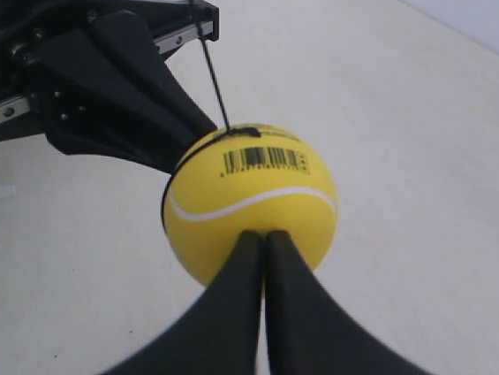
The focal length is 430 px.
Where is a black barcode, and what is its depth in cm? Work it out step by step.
Position in the image: (257, 157)
Endpoints: (224, 160), (305, 159)
Apparent span = sqrt((305 - 224)^2 + (160 - 159)^2) = 81 px
Actual span: about 2.4 cm
Distance from the camera = focal length * actual span / apparent span = 430 * 2.4 / 81 = 12.7 cm
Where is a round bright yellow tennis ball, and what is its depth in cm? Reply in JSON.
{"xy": [263, 182], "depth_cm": 11.7}
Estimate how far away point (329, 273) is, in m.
0.339
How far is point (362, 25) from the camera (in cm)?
64.0
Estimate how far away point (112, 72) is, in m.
0.175
